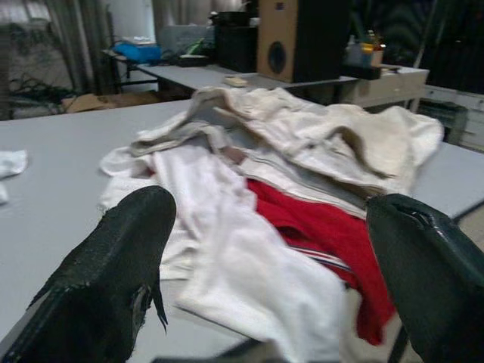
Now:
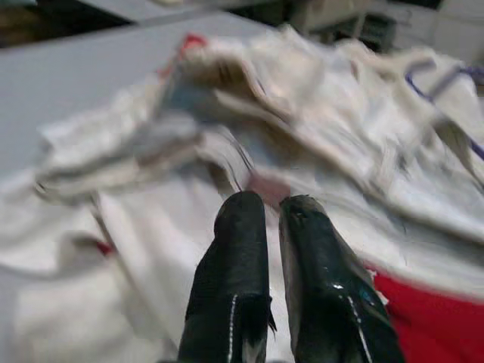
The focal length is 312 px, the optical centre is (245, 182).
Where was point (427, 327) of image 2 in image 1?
[288, 209]
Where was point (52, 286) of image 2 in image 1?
[126, 179]
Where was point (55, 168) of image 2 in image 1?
[140, 141]
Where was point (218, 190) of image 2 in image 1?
[210, 153]
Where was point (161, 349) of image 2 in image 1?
hidden
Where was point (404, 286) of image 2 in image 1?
[288, 197]
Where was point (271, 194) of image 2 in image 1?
[235, 156]
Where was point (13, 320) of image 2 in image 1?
[109, 187]
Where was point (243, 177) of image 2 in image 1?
[221, 145]
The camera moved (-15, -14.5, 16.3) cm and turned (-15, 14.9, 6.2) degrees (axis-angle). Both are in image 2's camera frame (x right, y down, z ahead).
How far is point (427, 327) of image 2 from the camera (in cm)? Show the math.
In image 1: (288, 209)
Lens distortion: small
Corrected for the turn = (288, 209) rotated by (15, -14.9, -6.2) degrees = (204, 126)
Parallax in x = 204 − 427 = -223 px
Pixels from centre = 204 − 245 = -41 px
Depth = (focal length × move right − pixels from centre × move ahead) / parallax = (312 × (-15) − (-41) × 16.3) / (-223) = (-4680 − (-668.3)) / (-223) = -4011.7 / (-223) = 18.0 cm
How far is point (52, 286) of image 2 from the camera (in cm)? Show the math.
In image 1: (126, 179)
Lens distortion: small
Corrected for the turn = (126, 179) rotated by (15, -14.9, -6.2) degrees = (9, 108)
Parallax in y = 108 − 286 = -178 px
Pixels from centre = 108 − 182 = -74 px
Depth = (focal length × move down − pixels from centre × move ahead) / parallax = (312 × (-14.5) − (-74) × 16.3) / (-178) = (-4524 − (-1206.2)) / (-178) = -3317.8 / (-178) = 18.6 cm
